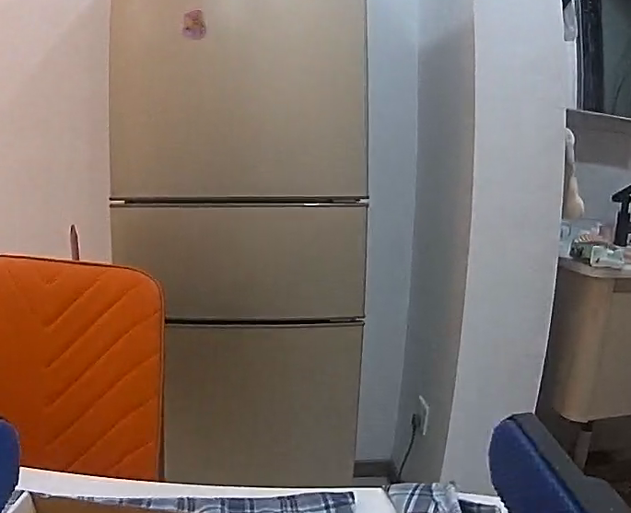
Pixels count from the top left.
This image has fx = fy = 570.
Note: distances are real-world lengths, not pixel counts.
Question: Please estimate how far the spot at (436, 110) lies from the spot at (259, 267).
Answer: around 68.2 cm

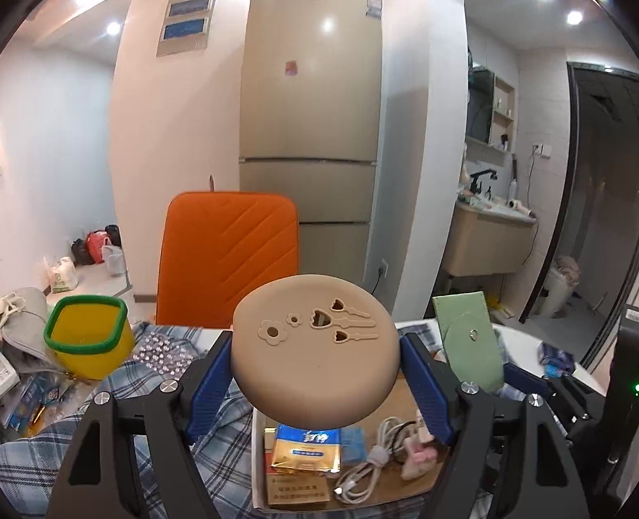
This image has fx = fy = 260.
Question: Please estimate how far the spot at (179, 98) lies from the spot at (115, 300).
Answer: around 131.7 cm

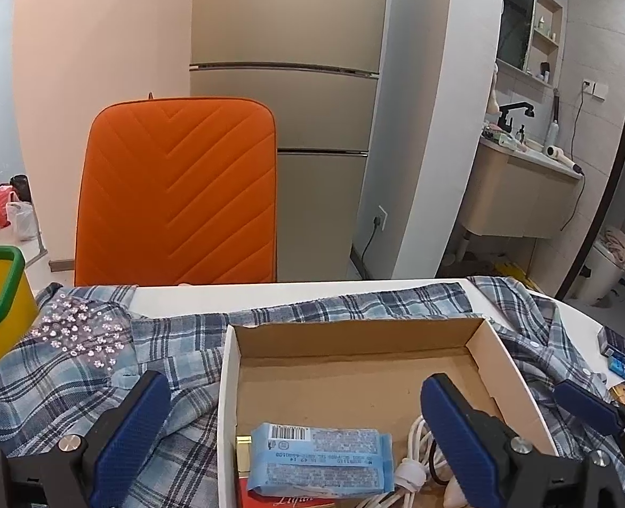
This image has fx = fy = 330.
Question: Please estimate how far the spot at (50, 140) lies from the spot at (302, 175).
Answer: around 117.7 cm

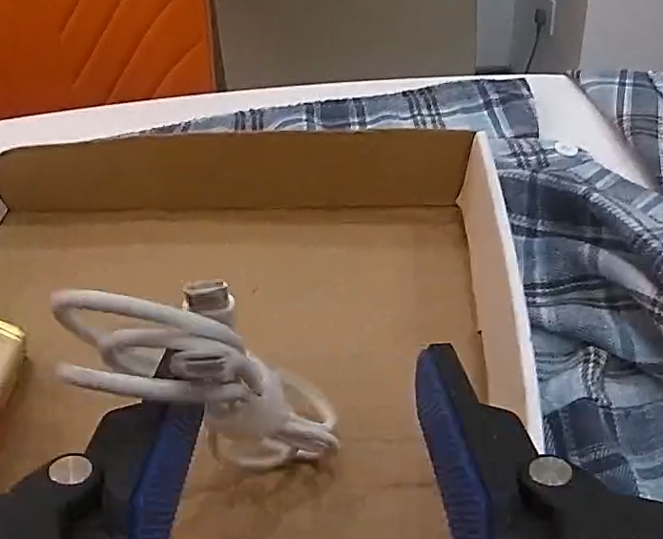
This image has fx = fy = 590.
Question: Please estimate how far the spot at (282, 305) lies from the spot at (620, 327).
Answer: around 12.7 cm

